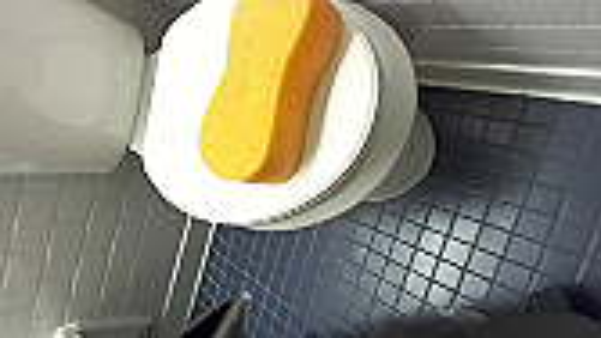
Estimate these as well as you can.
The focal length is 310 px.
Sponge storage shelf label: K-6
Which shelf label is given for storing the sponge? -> K-6
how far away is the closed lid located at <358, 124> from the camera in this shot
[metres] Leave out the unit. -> 0.325
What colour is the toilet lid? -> White
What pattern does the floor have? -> A grid of small square tiles
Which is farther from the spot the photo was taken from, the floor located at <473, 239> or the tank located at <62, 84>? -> floor
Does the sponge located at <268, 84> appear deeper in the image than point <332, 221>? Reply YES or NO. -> NO
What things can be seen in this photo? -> A large sponge on a closed toilet, with tiled walls and a tiled floor around it.
